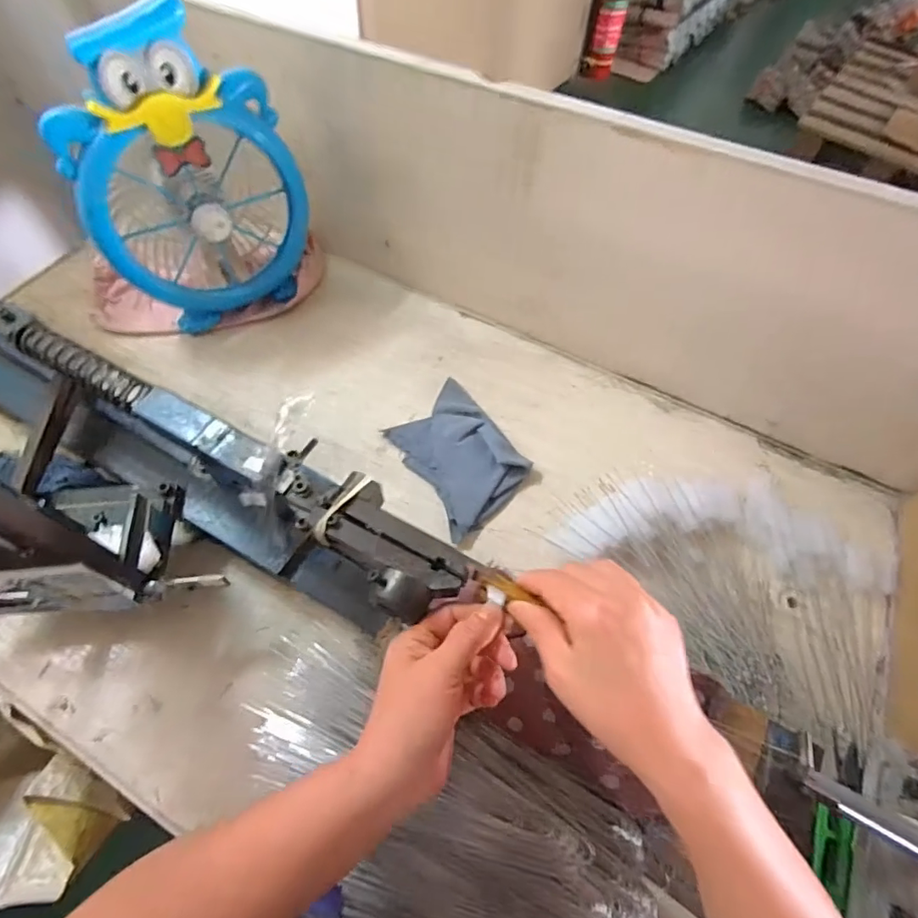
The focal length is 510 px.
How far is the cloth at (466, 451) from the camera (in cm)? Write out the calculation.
Edges: (388, 428), (475, 535)
Physical span ≈ 15.1 cm
Span in pixels = √((475 - 388)² + (535 - 428)²) = 138 px
Distance = focal length · physical span / span in pixels = 510 · 15.1 / 138 = 55.8 cm
